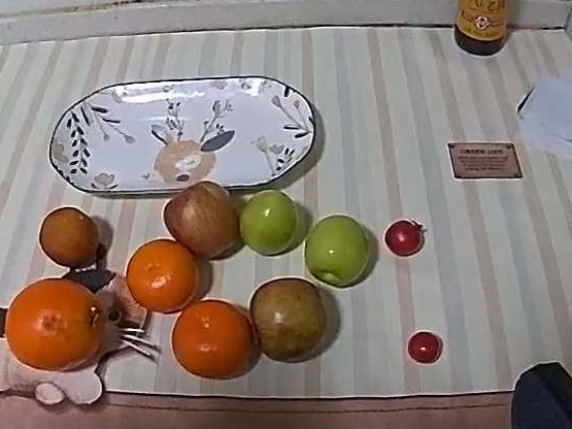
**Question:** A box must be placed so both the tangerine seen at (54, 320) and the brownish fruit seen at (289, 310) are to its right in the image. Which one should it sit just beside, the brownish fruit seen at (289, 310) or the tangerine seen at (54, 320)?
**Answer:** the tangerine

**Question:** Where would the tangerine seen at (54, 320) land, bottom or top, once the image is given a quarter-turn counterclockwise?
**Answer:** bottom

